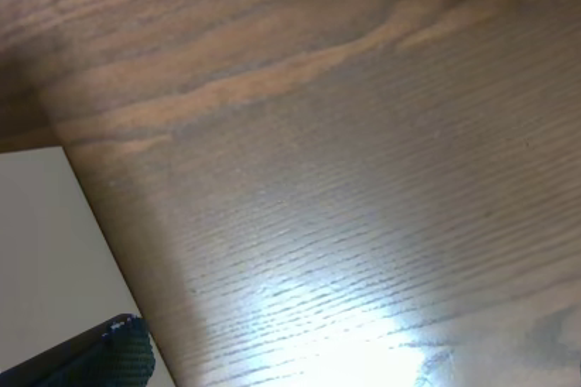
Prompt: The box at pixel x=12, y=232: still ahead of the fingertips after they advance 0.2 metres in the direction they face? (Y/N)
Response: N.

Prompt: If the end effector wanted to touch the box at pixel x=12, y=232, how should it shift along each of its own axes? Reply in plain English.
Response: The fingertips will meet the box at pixel x=12, y=232 after a gripper-frame move of 0.157 metres to the left, 0.032 metres down and 0.104 metres forward.

